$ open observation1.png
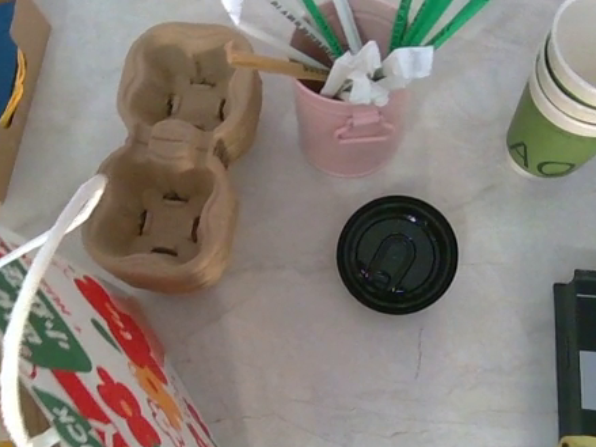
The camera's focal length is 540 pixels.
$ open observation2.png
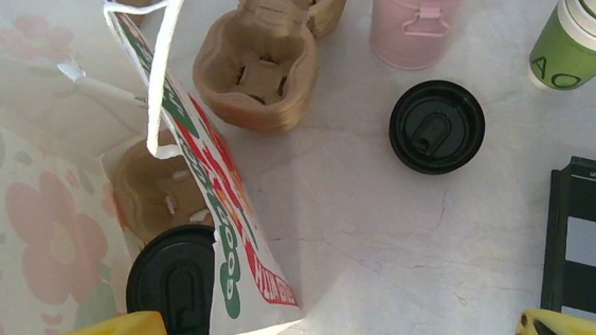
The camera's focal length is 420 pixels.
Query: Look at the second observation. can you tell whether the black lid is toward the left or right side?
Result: right
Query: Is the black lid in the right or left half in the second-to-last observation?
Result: right
